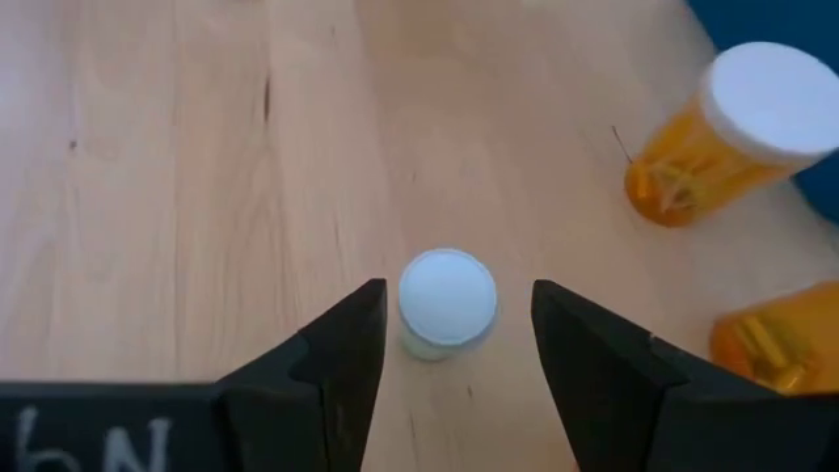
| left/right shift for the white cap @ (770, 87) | Right 9.5 cm. |
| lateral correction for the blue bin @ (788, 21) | Right 15.3 cm. |
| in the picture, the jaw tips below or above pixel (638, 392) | Above. |
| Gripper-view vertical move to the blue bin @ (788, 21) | Up. |
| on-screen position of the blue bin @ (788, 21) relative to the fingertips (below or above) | Above. |
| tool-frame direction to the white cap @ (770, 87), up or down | Up. |
